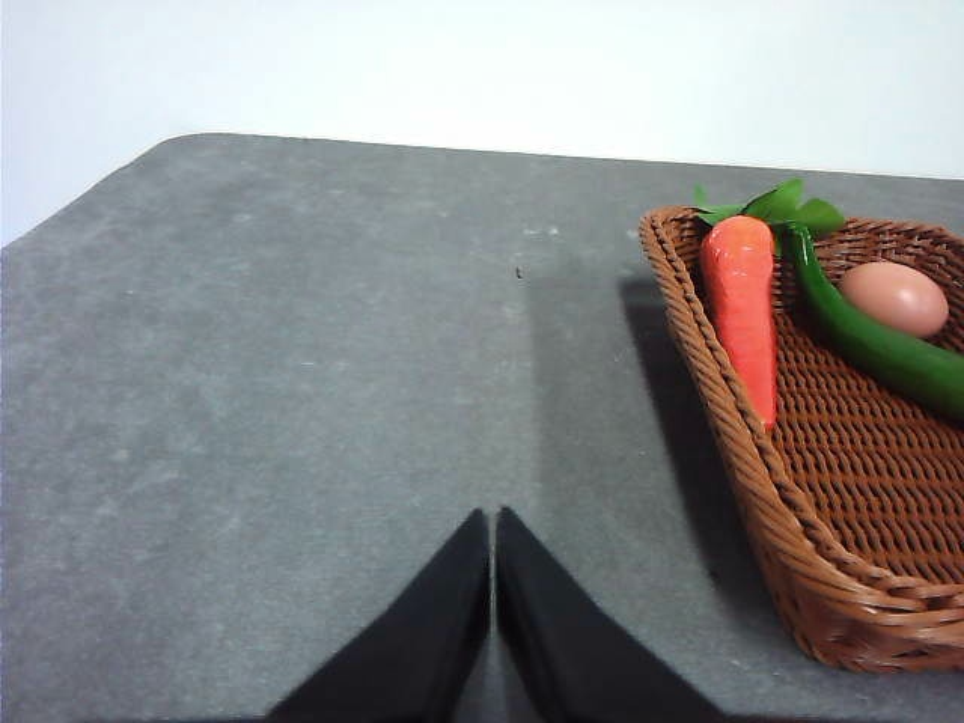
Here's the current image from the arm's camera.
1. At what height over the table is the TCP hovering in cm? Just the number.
11.9
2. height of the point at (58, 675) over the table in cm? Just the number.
0.0
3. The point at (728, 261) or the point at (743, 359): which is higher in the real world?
point at (728, 261)
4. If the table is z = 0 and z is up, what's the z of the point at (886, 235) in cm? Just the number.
5.6
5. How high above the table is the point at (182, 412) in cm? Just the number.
0.0
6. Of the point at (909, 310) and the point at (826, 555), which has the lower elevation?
point at (909, 310)
